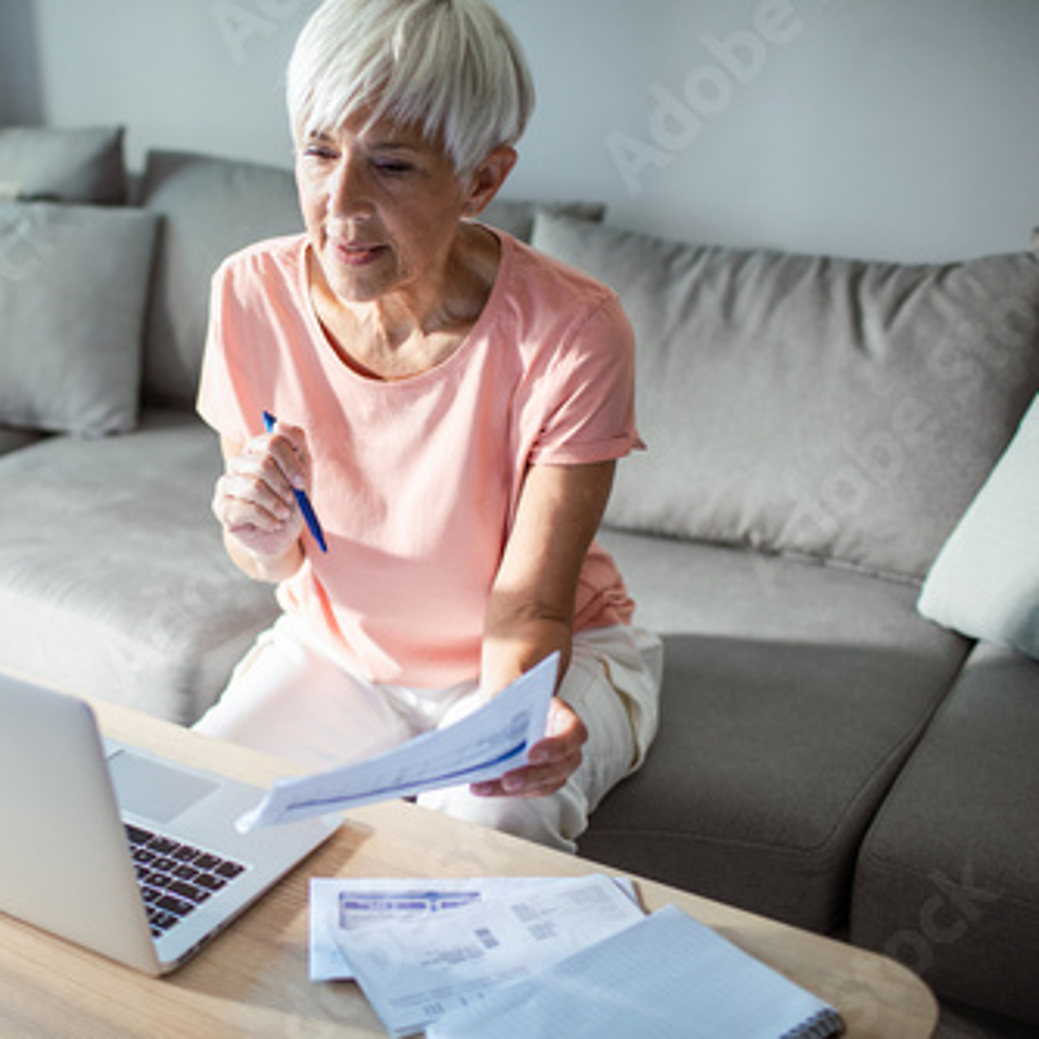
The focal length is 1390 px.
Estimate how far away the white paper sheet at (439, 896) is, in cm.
98.9
